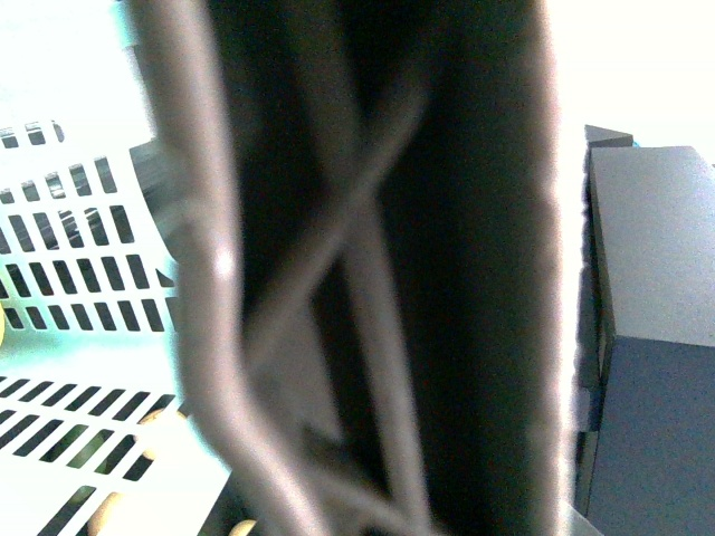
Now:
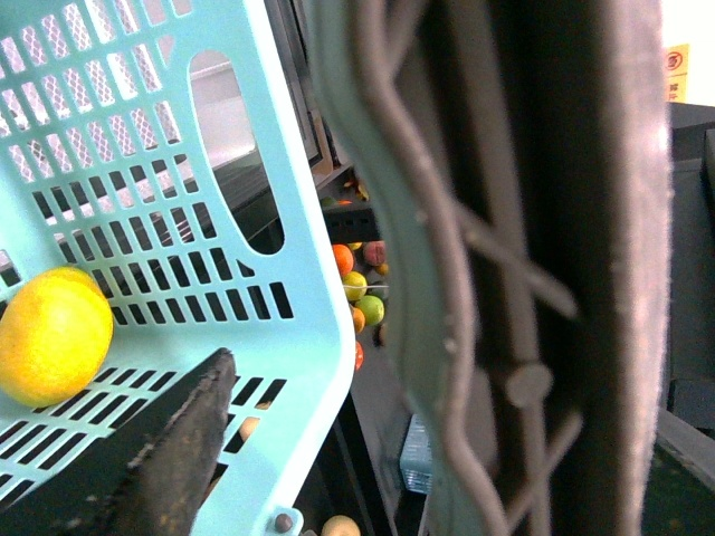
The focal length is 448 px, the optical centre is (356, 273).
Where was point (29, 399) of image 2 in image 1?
out of view
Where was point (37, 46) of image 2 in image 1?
out of view
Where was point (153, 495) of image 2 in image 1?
on the gripper
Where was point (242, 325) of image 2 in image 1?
[109, 339]
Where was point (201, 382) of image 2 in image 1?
on the gripper
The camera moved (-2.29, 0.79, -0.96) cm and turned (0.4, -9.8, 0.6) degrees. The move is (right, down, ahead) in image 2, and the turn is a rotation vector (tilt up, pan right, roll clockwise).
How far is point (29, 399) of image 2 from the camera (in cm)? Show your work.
In image 1: out of view, so can't triangulate
Depth by eye ≈ 24.7 cm
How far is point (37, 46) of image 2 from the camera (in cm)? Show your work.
In image 1: out of view, so can't triangulate
Depth by eye ≈ 22.8 cm
